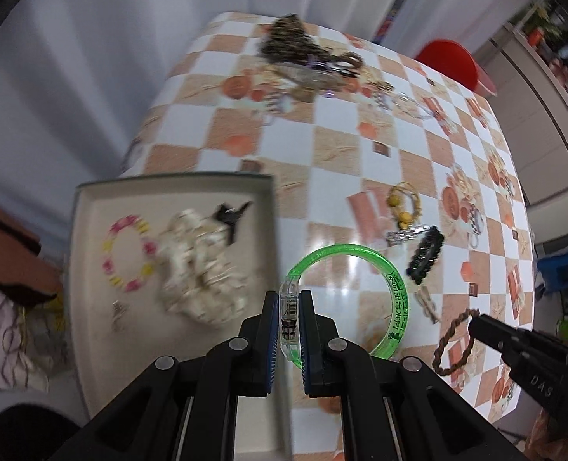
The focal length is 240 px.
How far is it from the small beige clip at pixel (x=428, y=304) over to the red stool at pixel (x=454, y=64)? Estimated: 109 cm.
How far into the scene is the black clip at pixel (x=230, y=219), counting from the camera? Estimated at 22 cm.
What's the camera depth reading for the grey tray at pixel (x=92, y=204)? Somewhere near 21 cm.
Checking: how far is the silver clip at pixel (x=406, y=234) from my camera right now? It's 27 cm away.
